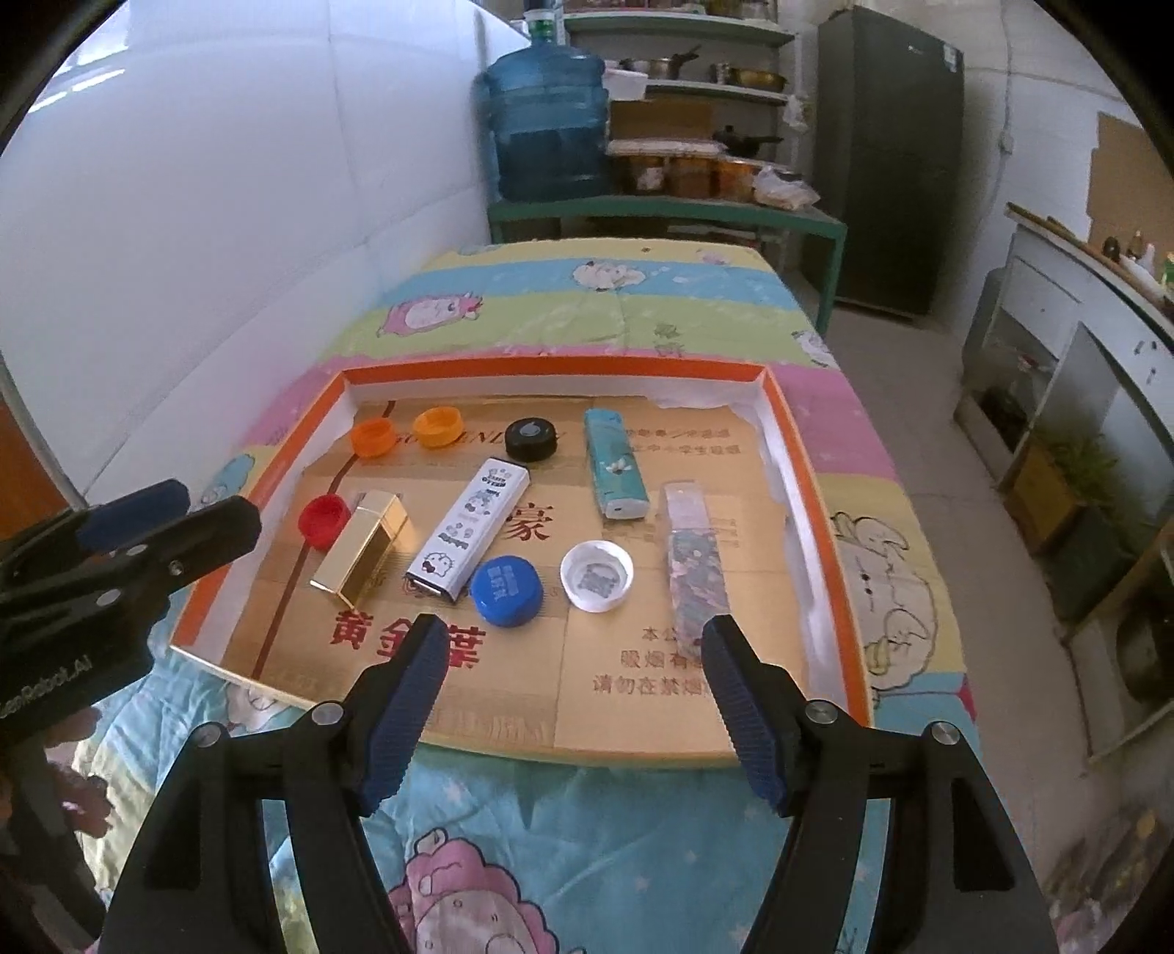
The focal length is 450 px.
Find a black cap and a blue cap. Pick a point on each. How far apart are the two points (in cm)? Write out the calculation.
Black cap: at (530, 439), depth ≈ 25.0 cm
Blue cap: at (508, 589), depth ≈ 18.3 cm
Gap across the image ≈ 7.1 cm
Depth gap = 25.0 - 18.3 = 6.7 cm
Total distance = √(gap across the image² + depth gap²) = √(7.1² + 6.7²) = 9.8 cm
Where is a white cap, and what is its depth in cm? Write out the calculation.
Position in the image: (596, 574)
Edge pixels: (560, 576), (633, 576)
Apparent size = 633 - 560 = 73 px
Actual size ≈ 3.1 cm
Distance = focal length · actual size / apparent size = 450 · 3.1 / 73 = 19.1 cm
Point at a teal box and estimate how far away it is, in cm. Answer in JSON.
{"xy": [615, 464], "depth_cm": 22.9}
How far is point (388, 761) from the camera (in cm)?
7.1
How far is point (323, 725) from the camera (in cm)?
6.7
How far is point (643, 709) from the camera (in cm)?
16.0
